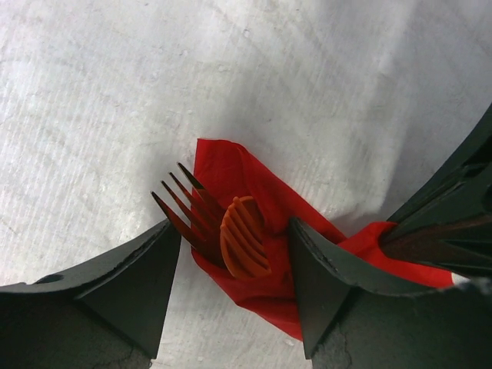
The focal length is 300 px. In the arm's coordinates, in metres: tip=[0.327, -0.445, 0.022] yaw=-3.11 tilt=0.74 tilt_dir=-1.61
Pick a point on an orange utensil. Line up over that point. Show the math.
Orange utensil: pixel (241, 227)
Where the gripper would land: (234, 222)
Offset right in the picture ≈ 0.003 m
Offset up in the picture ≈ 0.002 m
Picture right, in the arm's axes = (cos(yaw), sin(yaw)) = (cos(-3.11), sin(-3.11)) = (-1.000, -0.032)
Picture up, in the arm's axes = (-sin(yaw), cos(yaw)) = (0.032, -1.000)
Move = offset right · picture right + offset up · picture up = 0.003 · (-1.000, -0.032) + 0.002 · (0.032, -1.000) = (-0.003, -0.002) m
Target = tip + move = (0.327, -0.445) + (-0.003, -0.002) = (0.324, -0.447) m
Length of the move = √((-0.003)² + (-0.002)²) = 0.004 m
Lined up already (within 0.02 m)? 0.004 < 0.02, so yes
